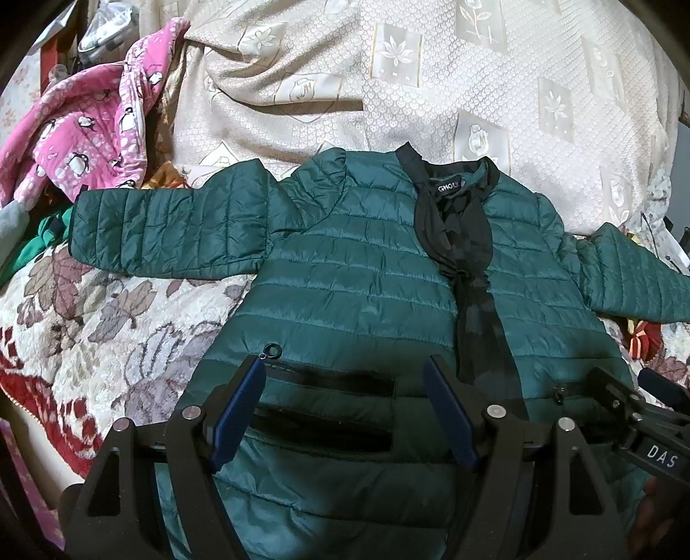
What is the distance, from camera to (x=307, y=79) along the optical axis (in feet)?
1.193

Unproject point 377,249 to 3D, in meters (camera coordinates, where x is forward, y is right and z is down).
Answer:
(0.326, 0.040, -0.049)

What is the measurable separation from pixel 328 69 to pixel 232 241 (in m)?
0.353

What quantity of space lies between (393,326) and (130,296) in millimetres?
367

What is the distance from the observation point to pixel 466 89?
328mm

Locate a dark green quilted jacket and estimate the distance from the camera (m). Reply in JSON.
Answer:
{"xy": [367, 267], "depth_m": 0.301}

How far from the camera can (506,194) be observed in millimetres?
356

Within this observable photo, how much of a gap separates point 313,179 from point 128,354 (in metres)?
0.349

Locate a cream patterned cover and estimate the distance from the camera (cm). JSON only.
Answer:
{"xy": [431, 86], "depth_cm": 33.4}

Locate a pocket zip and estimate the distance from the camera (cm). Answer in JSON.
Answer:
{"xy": [328, 381], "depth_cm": 18.9}

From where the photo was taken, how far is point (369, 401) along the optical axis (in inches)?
6.92

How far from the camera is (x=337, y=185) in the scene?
0.375 m

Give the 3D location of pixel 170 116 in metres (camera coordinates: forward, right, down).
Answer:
(0.410, -0.398, -0.395)

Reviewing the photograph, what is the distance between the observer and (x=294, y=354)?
0.206m

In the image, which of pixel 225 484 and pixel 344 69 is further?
pixel 344 69

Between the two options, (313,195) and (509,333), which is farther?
(313,195)

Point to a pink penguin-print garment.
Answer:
[95, 129]

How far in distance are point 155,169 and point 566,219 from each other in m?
0.836

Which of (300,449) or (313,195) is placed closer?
(300,449)

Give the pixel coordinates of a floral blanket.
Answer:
(108, 323)

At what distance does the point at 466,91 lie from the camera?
1.079 ft

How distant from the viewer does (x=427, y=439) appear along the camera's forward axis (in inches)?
5.93
